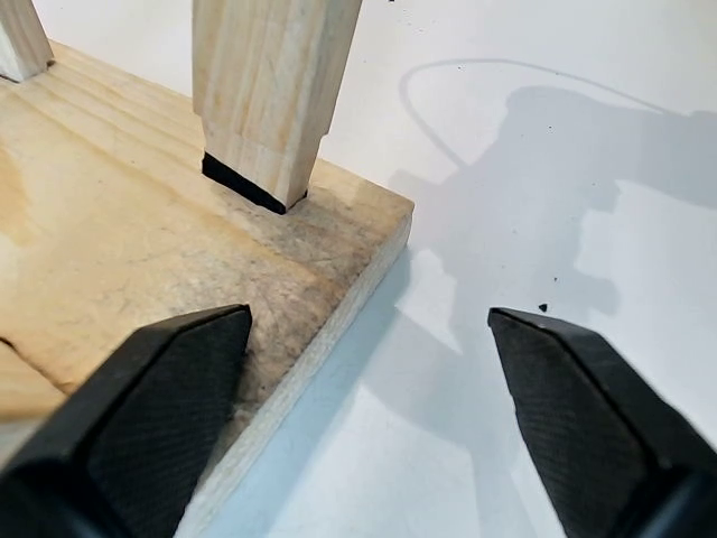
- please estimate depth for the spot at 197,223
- The spot at 197,223 lies at roughly 0.120m from the camera.
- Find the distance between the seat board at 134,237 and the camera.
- The distance from the camera to the seat board at 134,237 is 0.113m.
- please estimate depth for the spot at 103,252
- The range from the camera to the spot at 103,252 is 0.109m.
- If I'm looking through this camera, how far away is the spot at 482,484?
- Looking through the camera, the spot at 482,484 is about 0.108m away.
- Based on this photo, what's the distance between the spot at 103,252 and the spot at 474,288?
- The 3D distance between the spot at 103,252 and the spot at 474,288 comes to 0.136m.
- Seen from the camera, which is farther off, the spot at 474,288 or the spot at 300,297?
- Of the two, the spot at 474,288 and the spot at 300,297, the farther is the spot at 474,288.
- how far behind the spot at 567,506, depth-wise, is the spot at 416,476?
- Along the optical axis, the spot at 416,476 is offset behind the spot at 567,506 by 0.043m.
